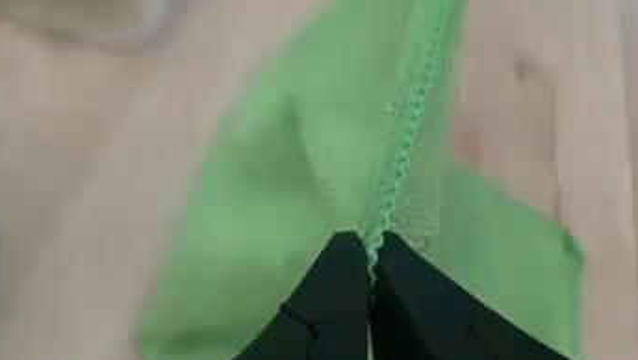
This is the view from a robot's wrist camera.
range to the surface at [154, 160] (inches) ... 11.3
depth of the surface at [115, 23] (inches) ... 12.8
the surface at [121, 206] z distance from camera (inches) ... 10.8
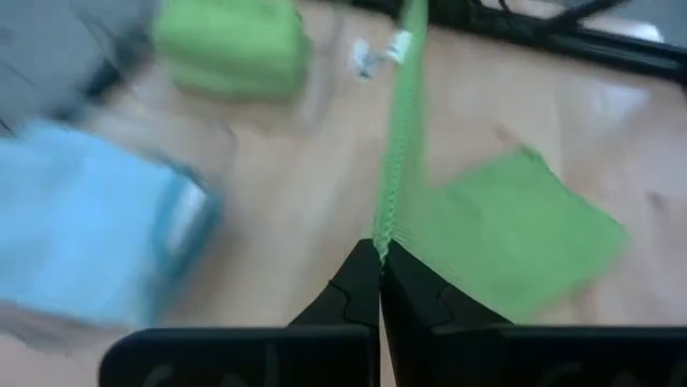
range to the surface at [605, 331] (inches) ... 1.4
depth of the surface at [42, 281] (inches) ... 9.6
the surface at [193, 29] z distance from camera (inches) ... 14.8
